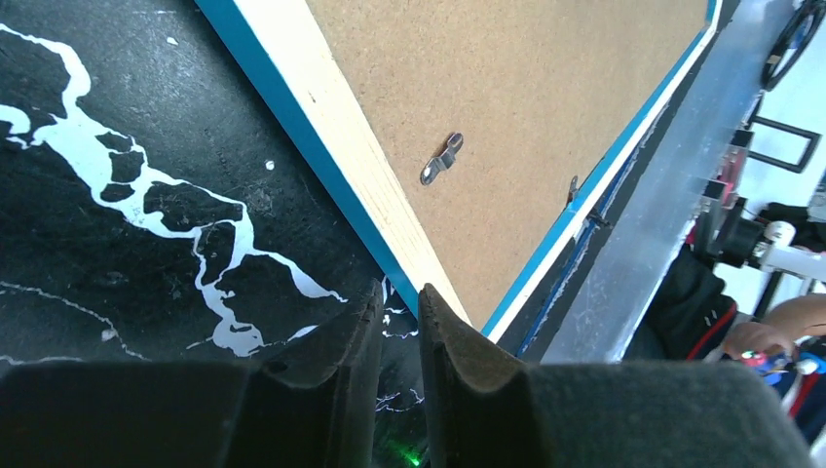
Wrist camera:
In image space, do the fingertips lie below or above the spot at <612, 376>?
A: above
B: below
A: above
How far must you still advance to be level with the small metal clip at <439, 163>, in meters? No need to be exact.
0.04 m
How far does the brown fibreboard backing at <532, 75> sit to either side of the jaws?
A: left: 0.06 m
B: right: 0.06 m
B: right: 0.06 m
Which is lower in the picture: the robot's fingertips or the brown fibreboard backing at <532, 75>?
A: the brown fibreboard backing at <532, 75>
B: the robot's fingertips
B: the robot's fingertips
